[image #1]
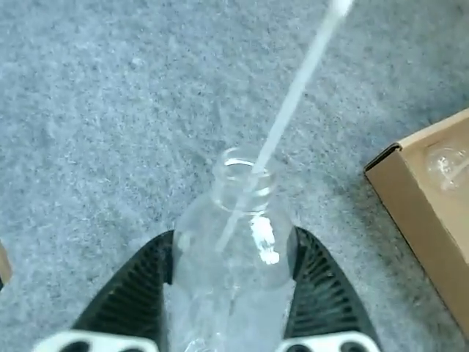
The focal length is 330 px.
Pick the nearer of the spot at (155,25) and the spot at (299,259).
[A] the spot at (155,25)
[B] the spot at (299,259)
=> [B]
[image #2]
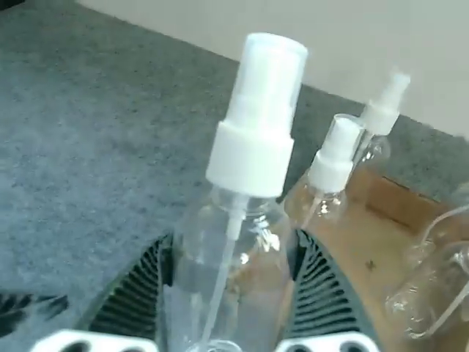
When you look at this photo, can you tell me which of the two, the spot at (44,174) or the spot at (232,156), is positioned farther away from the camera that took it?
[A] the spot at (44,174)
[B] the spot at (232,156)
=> [A]
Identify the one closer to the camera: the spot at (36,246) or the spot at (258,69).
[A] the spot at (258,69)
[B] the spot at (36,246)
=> [A]
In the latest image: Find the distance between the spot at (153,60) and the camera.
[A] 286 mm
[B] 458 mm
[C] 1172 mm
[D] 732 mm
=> [B]
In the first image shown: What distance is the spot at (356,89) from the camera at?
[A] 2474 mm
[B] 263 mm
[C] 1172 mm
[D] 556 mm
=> [B]
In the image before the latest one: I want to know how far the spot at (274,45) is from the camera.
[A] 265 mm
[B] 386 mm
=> [A]
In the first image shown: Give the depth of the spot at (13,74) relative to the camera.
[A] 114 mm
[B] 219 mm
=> [B]
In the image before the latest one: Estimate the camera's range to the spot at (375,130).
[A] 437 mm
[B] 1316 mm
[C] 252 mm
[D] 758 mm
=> [C]
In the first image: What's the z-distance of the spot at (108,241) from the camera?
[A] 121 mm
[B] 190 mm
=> [B]
